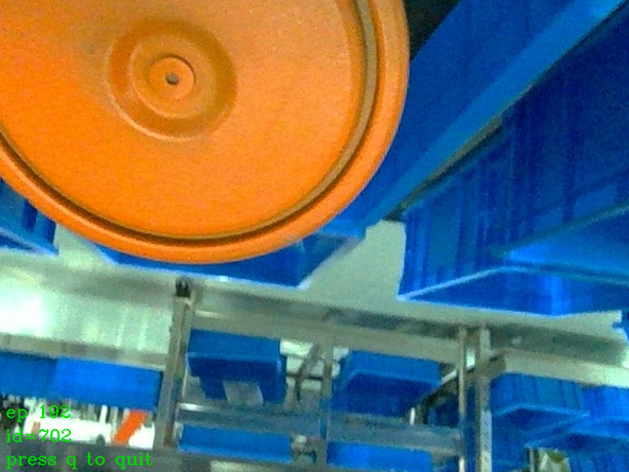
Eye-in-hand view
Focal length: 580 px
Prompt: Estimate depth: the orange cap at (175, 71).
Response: about 62 millimetres

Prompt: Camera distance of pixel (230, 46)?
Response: about 62 millimetres

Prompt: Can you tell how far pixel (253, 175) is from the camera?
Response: about 65 millimetres

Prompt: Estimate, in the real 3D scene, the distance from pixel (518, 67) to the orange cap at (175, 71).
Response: about 228 millimetres

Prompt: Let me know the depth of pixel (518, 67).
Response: about 257 millimetres

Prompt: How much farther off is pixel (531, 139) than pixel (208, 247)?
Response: about 512 millimetres

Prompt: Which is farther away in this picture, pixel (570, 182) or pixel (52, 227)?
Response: pixel (52, 227)

